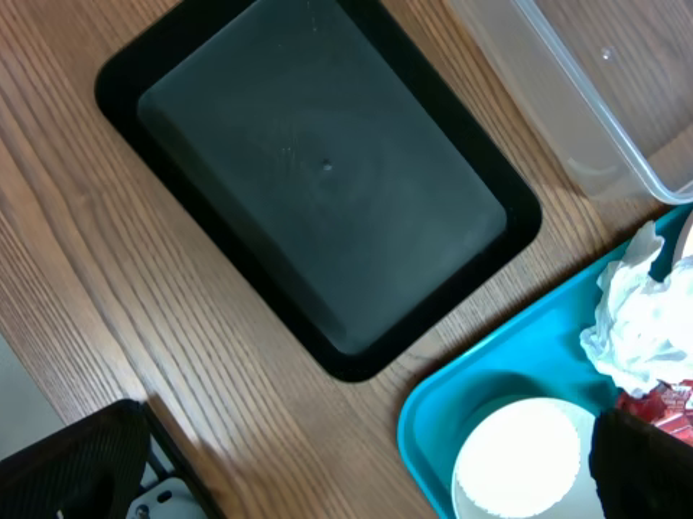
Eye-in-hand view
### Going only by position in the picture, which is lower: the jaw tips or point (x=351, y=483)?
point (x=351, y=483)

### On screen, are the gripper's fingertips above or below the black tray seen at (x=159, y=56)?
below

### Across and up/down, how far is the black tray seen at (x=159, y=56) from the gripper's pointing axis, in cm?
left: 15.5 / up: 5.7

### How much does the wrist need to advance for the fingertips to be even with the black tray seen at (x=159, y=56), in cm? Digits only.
29.9

